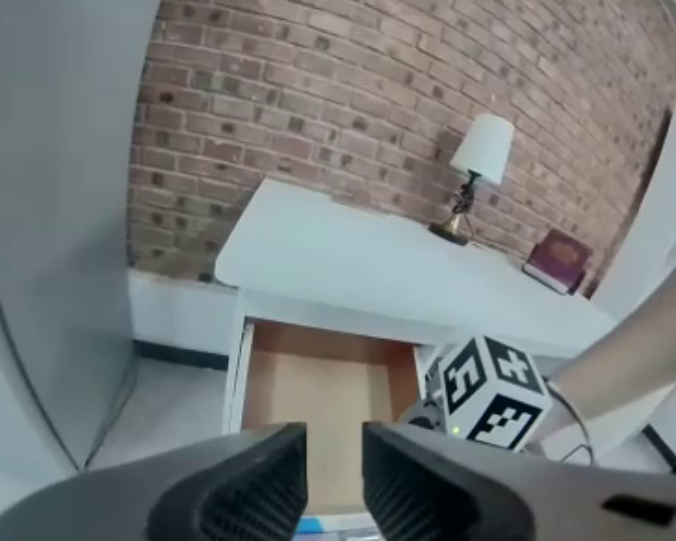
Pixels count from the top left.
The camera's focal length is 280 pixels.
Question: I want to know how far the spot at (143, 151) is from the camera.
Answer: 67.1 cm.

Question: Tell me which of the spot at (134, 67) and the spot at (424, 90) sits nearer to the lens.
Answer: The spot at (134, 67).

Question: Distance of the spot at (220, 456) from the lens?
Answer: 6.7 cm.

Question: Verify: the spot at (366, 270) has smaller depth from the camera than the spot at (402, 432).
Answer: No.

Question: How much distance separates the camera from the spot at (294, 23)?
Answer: 59.9 cm.

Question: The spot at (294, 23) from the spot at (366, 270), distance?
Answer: 70.1 cm.

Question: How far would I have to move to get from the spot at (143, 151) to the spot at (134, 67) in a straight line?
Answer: 24.2 cm.

